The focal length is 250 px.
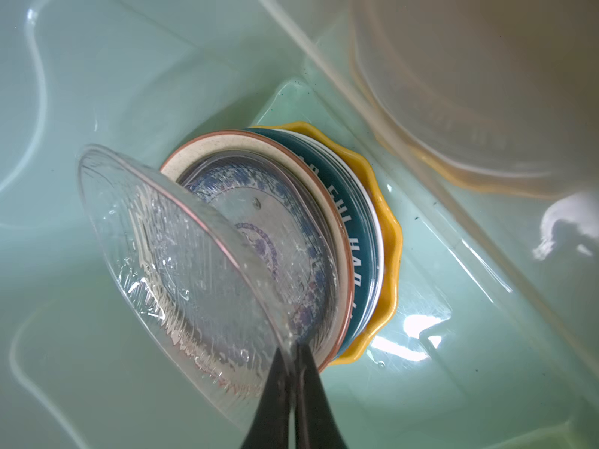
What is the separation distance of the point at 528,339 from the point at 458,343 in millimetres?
41

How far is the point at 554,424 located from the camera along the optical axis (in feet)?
0.592

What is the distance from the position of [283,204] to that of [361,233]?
5.5cm

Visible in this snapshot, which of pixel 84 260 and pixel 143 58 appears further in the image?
pixel 84 260

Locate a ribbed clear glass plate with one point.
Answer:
(178, 249)

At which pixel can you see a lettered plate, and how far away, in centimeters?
(360, 233), 16.1 centimeters

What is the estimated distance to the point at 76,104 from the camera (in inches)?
4.65

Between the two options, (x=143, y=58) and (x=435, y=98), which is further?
(x=435, y=98)

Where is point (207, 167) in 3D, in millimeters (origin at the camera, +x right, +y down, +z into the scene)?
(-68, -40, 182)

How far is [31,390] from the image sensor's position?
0.146 m

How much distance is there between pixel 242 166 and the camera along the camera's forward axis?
0.575 feet

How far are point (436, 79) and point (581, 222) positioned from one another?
119 millimetres

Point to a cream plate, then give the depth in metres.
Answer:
(208, 146), 0.172 metres

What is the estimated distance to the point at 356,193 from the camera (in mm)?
164

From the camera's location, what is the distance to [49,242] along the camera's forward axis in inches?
6.70

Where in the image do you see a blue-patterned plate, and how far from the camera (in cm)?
(266, 240), 18.9 cm

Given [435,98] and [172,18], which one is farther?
[435,98]

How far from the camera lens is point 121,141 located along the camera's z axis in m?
0.150

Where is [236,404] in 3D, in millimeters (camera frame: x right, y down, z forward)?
(-39, 102, 156)

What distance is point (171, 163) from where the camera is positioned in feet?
0.600

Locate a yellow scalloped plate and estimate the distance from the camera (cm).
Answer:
[389, 249], 17.5 cm

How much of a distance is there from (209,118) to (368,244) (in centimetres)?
14.3
